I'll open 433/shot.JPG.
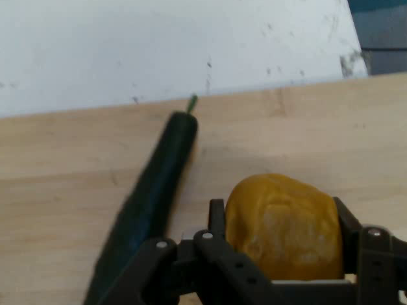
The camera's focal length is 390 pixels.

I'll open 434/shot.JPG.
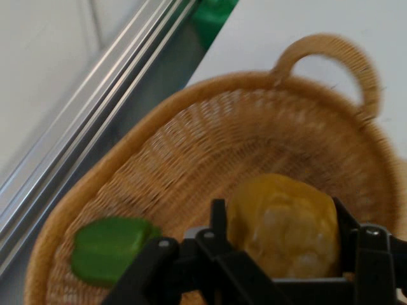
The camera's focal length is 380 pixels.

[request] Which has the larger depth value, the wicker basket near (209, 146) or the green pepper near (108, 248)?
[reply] wicker basket
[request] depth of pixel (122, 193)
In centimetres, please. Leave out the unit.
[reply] 40.9
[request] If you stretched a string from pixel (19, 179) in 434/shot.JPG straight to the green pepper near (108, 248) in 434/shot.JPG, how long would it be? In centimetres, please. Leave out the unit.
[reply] 18.3
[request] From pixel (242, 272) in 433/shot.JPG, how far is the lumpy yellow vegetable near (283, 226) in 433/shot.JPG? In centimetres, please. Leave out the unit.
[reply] 4.8
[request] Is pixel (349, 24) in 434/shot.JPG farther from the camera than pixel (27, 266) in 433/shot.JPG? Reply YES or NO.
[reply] YES
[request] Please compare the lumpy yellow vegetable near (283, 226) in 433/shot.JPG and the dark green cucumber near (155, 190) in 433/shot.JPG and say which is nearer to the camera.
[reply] lumpy yellow vegetable
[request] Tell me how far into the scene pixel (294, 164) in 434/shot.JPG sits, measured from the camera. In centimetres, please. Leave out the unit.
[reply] 41.8
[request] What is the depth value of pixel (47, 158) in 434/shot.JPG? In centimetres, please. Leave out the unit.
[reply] 49.0
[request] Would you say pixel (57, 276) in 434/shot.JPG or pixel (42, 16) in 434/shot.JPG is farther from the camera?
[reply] pixel (42, 16) in 434/shot.JPG
